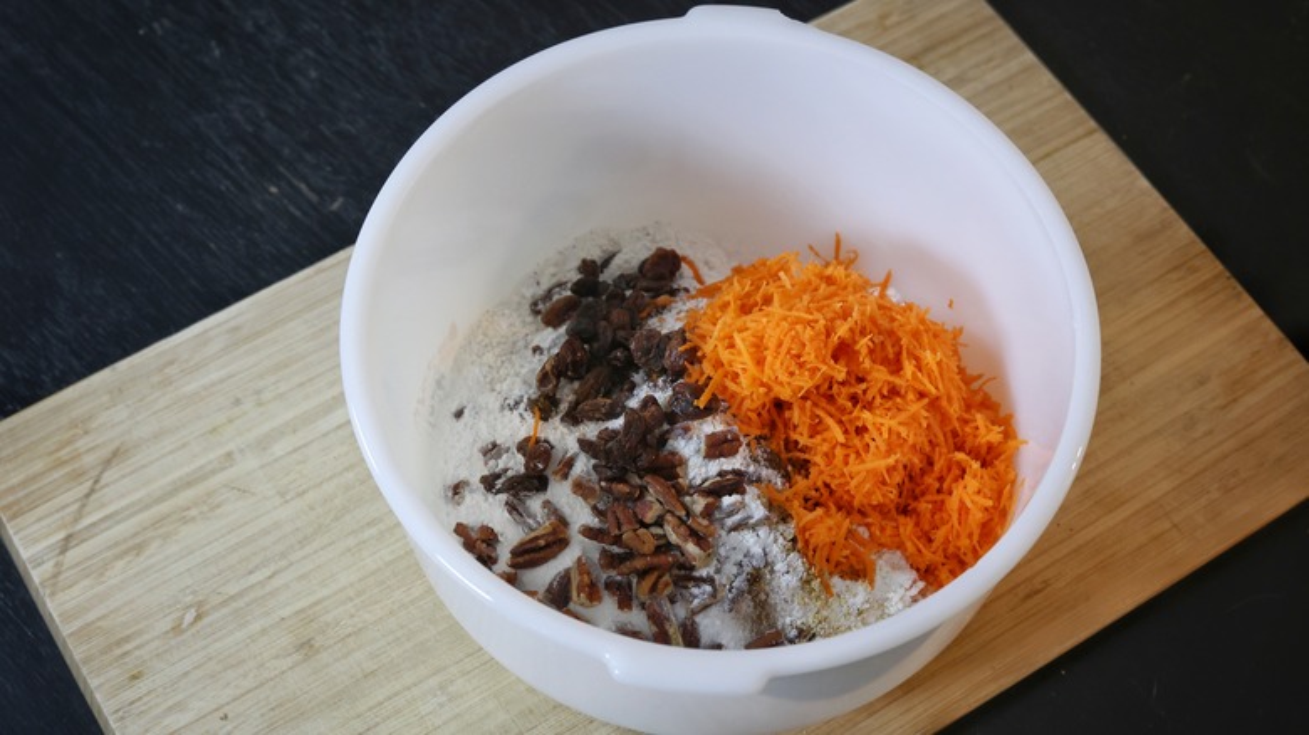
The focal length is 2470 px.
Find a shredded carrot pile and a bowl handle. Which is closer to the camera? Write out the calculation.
Shredded carrot pile: at (858, 417), depth ≈ 74.7 cm
Bowl handle: at (688, 677), depth ≈ 67.9 cm
Compare the depths: 67.9 < 74.7
Closer: bowl handle
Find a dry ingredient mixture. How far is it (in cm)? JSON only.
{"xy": [710, 447], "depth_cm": 74.7}
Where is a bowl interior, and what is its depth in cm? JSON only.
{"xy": [725, 185], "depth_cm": 82.6}
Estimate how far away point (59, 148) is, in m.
0.903
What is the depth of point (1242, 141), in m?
0.911
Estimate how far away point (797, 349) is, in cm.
74.2
